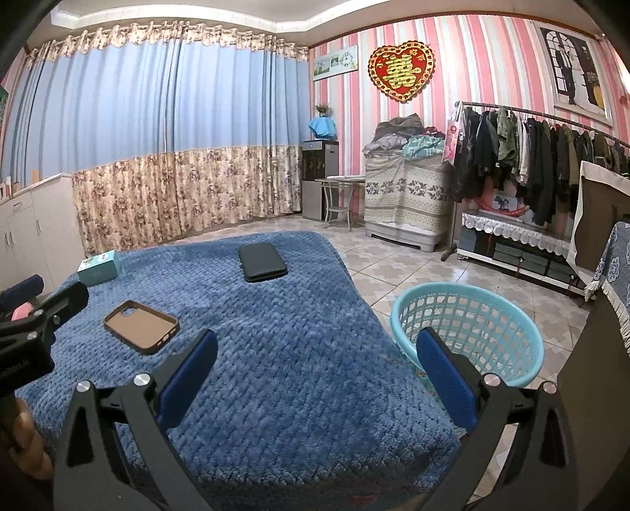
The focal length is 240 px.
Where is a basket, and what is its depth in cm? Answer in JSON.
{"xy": [477, 323], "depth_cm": 37.6}
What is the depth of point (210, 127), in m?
2.226
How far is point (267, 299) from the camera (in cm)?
37.7
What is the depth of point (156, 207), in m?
2.078
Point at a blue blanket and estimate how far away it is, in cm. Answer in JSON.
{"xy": [309, 412], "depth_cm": 19.4}
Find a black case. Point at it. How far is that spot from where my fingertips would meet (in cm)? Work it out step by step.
Where the fingertips would meet: pixel (318, 324), depth ≈ 12.9 cm
Black case: pixel (261, 261), depth ≈ 48.2 cm
Forward = object depth - fingertip depth = 48.2 - 12.9 = 35.3 cm
Right of the fingertips ≈ -11.2 cm
Down from the fingertips ≈ -2.9 cm
Distance = √(forward² + right² + down²) = √(35.3² + (-11.2)² + (-2.9)²) = 37.1 cm
